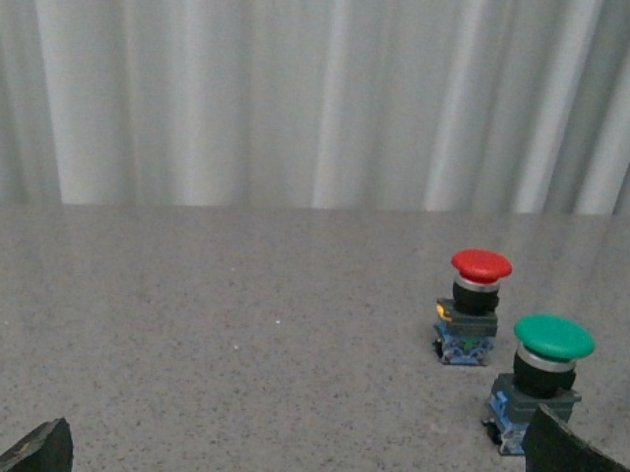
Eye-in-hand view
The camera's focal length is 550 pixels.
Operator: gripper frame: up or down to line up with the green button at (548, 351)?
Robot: down
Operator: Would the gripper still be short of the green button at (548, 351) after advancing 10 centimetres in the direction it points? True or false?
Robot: true
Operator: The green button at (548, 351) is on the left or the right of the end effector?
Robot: right
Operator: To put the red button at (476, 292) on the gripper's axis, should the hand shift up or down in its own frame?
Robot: down
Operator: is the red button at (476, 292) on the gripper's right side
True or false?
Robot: true
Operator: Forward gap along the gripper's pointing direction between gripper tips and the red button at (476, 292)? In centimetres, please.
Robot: 24.4 centimetres
